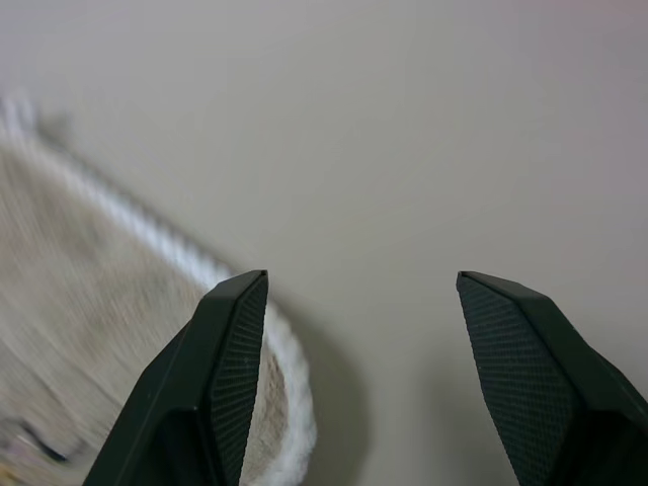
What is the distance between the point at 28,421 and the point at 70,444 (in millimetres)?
18

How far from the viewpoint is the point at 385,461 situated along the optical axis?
0.372 ft

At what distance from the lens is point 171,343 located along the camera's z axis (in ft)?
0.23

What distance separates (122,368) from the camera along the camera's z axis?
0.14 metres

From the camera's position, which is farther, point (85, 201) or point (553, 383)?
point (85, 201)

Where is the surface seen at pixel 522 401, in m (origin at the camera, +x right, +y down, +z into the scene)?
(0.037, 0.029, 0.072)

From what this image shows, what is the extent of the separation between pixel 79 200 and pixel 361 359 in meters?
0.15

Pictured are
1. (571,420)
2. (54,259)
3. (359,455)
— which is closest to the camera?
(571,420)

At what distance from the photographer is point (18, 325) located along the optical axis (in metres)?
0.15

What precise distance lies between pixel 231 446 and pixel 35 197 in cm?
17.2

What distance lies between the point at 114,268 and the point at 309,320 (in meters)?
0.08

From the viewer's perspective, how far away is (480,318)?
9.1cm

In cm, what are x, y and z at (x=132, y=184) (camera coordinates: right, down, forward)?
(-8.9, -2.8, 19.0)

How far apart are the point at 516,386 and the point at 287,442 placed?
73 mm

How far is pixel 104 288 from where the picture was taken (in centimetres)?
15.2

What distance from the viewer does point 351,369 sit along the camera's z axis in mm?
131

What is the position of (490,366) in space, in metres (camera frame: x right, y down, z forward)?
(0.037, 0.027, 0.085)

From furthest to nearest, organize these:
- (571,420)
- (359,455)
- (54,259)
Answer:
(54,259) → (359,455) → (571,420)

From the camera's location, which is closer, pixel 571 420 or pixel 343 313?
pixel 571 420

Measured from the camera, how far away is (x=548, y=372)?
0.213 ft

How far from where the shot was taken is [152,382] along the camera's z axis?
0.06 metres

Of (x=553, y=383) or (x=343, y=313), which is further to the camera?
(x=343, y=313)
